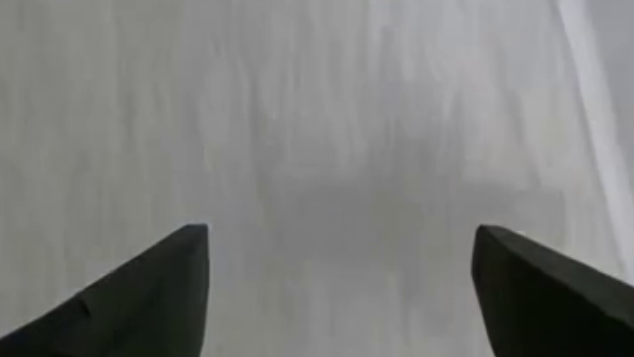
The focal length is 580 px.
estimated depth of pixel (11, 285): 25.3 cm.
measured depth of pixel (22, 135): 25.2 cm.
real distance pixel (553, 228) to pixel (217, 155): 13.0 cm.
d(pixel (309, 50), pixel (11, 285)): 17.0 cm.
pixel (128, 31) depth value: 24.1 cm.
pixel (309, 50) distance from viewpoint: 22.8 cm.
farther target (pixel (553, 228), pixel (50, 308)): Pixel (50, 308).
